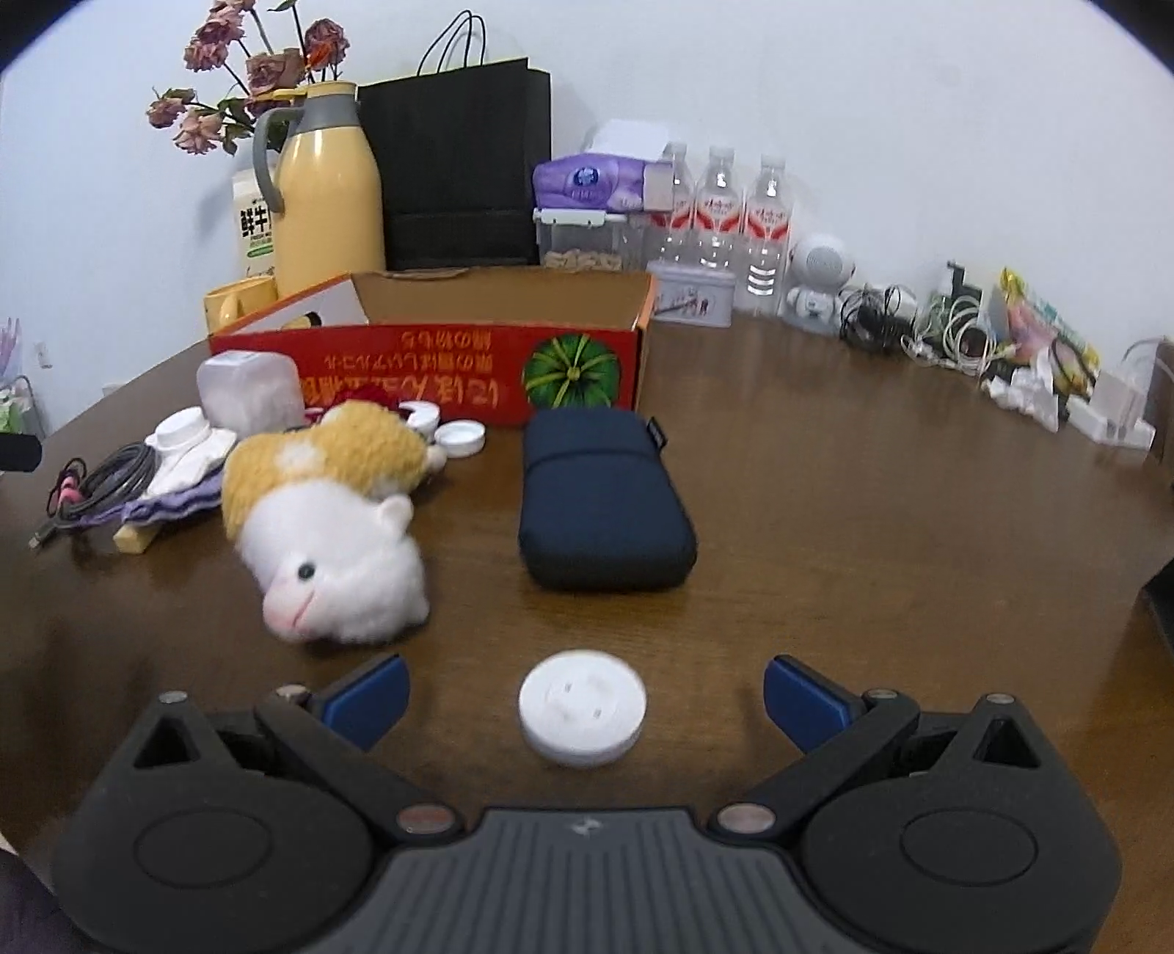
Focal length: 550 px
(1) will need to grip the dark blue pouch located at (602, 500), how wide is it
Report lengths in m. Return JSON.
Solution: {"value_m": 0.069}
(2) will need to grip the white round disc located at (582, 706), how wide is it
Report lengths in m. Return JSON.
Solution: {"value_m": 0.041}
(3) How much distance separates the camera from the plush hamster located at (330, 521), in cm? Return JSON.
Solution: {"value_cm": 17.9}
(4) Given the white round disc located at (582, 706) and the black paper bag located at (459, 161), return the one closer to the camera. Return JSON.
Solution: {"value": "white round disc"}
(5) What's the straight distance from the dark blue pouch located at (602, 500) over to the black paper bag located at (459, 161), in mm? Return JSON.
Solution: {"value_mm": 562}
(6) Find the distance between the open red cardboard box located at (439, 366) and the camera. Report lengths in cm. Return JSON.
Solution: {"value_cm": 32.0}
